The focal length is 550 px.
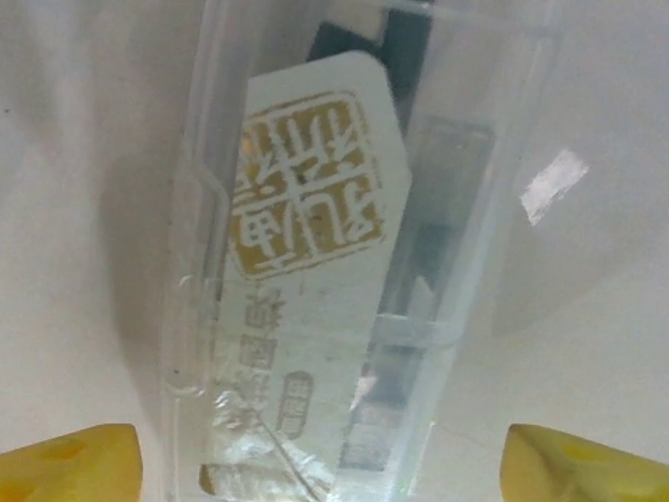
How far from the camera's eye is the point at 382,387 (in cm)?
8.9

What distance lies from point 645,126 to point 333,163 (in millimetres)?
49

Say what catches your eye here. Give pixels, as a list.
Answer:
- clear plastic case (317, 272)

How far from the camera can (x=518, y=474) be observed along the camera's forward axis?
89 millimetres

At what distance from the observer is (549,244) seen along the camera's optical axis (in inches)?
3.68

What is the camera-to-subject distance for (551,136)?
8.7cm

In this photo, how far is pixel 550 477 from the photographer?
0.254 ft

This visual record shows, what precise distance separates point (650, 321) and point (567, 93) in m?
0.05

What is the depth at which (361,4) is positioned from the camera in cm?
8.0

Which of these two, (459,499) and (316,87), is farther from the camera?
(459,499)

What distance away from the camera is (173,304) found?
93mm

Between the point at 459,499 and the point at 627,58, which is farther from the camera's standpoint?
the point at 459,499

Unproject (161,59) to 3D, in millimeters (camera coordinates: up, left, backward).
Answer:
(28, 25, -80)

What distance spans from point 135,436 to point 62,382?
22 millimetres

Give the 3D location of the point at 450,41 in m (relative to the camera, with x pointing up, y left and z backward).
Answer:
(0.031, -0.017, -0.082)

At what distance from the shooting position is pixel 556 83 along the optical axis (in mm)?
84
